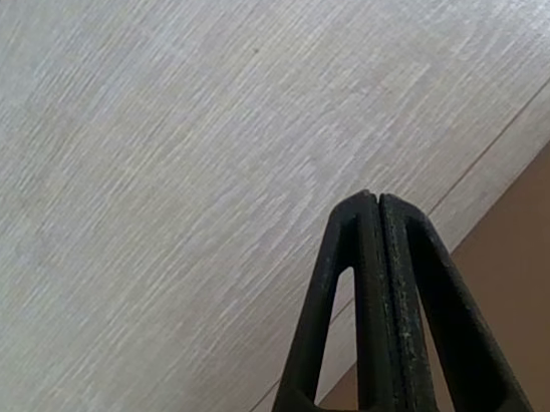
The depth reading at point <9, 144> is 29.5 cm.
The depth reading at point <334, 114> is 29.8 cm.
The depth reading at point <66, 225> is 31.1 cm.
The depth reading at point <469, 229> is 32.8 cm.
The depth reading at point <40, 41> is 28.0 cm.
